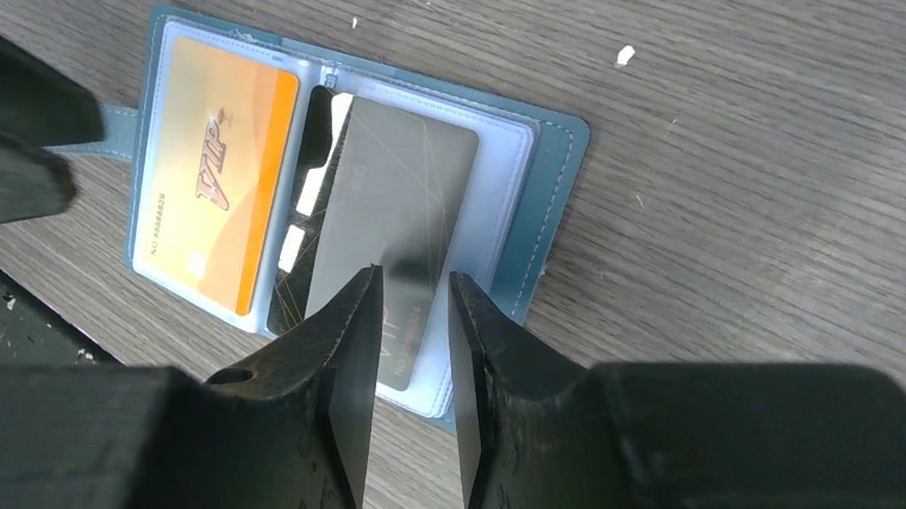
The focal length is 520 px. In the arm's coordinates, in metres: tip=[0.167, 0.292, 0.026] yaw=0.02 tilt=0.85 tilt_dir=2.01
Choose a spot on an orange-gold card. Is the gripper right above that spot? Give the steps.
Orange-gold card: at (217, 188)
Spot straight below the gripper: (417, 280)
Offset right in the image ≈ -0.076 m
Offset up in the image ≈ 0.026 m
Image right, in the arm's axes = (cos(yaw), sin(yaw)) = (cos(0.02), sin(0.02)) = (1.000, 0.020)
Image up, in the arm's axes = (-sin(yaw), cos(yaw)) = (-0.020, 1.000)
Move = offset right · image right + offset up · image up = -0.076 · (1.000, 0.020) + 0.026 · (-0.020, 1.000) = (-0.077, 0.024) m
Goal = tip + move = (0.167, 0.292) + (-0.077, 0.024) = (0.090, 0.316) m
Length of the move = √((-0.077)² + 0.024²) = 0.081 m
Lined up (within 0.02 m)? 0.081 ≥ 0.02, so no
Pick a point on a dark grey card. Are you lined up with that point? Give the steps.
Dark grey card: at (402, 188)
Spot straight below the gripper: (417, 280)
Offset right in the image ≈ -0.004 m
Offset up in the image ≈ 0.027 m
Image right, in the arm's axes = (cos(yaw), sin(yaw)) = (cos(0.02), sin(0.02)) = (1.000, 0.020)
Image up, in the arm's axes = (-sin(yaw), cos(yaw)) = (-0.020, 1.000)
Move = offset right · image right + offset up · image up = -0.004 · (1.000, 0.020) + 0.027 · (-0.020, 1.000) = (-0.005, 0.027) m
Goal = tip + move = (0.167, 0.292) + (-0.005, 0.027) = (0.162, 0.319) m
Length of the move = √((-0.005)² + 0.027²) = 0.027 m
Lined up (within 0.02 m)? 0.027 ≥ 0.02, so no
